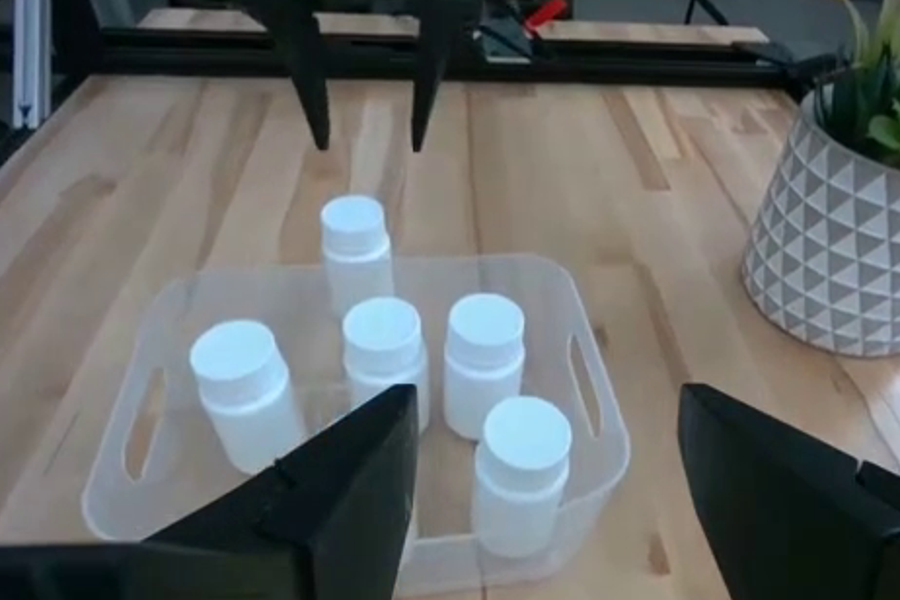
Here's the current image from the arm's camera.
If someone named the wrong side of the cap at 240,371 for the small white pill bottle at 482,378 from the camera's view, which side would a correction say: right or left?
right
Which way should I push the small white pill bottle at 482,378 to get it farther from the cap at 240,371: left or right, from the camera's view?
right
